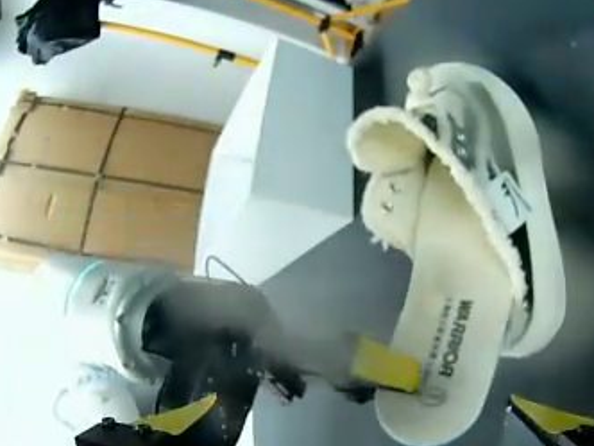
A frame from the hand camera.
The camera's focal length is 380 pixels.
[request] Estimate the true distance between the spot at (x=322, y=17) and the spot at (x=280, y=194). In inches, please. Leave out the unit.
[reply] 79.8
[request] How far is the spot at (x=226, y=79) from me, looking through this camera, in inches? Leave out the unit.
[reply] 77.4
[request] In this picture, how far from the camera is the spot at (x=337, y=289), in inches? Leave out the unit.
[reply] 19.1
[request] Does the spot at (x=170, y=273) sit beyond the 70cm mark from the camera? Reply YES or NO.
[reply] NO
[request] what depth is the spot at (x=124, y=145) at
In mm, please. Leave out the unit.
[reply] 1593
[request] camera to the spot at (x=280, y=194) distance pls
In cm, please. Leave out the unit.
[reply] 45.6
